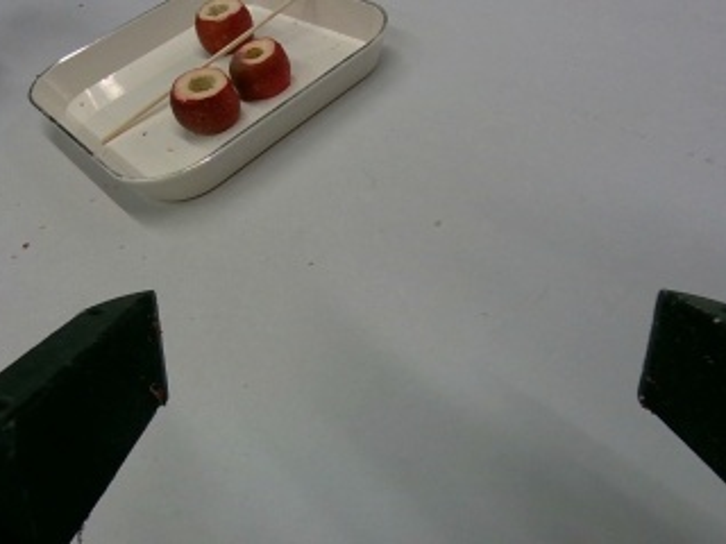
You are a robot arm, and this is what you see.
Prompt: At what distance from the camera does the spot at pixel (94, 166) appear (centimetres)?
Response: 23.2

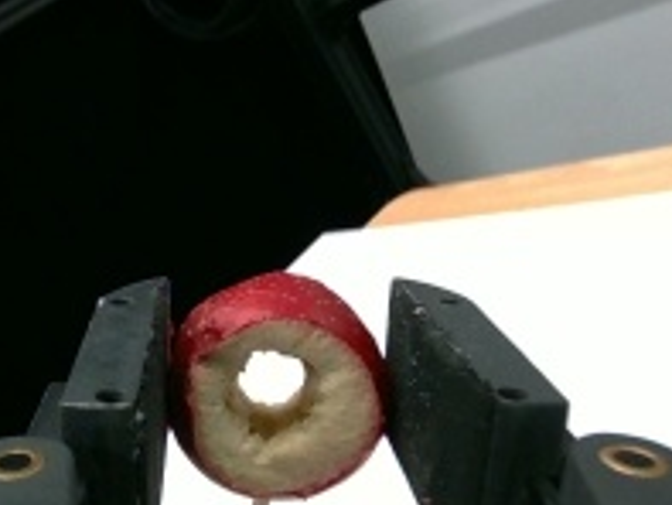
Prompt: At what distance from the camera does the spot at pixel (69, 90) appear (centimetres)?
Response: 124.1

